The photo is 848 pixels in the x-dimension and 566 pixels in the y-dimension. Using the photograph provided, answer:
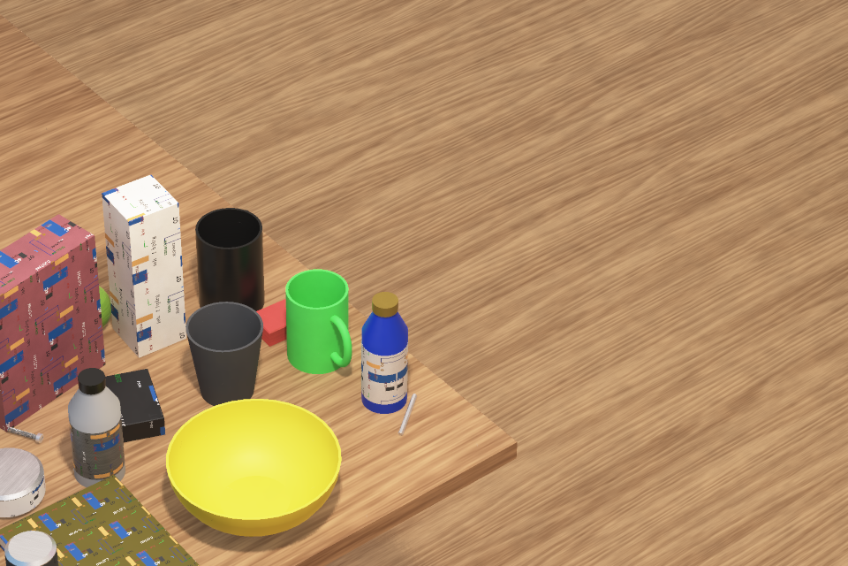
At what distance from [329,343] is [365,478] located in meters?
0.191

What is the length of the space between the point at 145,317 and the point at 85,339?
0.257 feet

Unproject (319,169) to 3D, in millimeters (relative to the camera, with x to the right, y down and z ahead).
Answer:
(-195, -211, 4651)

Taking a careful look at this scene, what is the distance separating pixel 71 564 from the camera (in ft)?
8.903

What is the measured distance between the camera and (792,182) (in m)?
4.644

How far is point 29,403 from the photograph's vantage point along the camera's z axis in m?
2.908

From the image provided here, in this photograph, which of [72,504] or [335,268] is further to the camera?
[335,268]

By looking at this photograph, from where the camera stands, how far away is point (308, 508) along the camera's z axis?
2723mm

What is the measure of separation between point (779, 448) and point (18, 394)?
1.602 meters

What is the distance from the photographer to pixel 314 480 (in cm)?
281.9

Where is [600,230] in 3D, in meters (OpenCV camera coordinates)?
(0.319, -0.095, 4.524)

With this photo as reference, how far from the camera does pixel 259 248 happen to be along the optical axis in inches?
118.66

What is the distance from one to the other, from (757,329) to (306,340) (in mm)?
1538

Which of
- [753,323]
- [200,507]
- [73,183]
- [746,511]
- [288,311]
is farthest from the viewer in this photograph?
[753,323]

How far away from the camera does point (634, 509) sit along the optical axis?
3972 mm

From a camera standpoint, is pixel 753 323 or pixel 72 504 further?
pixel 753 323

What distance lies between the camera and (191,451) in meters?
2.824
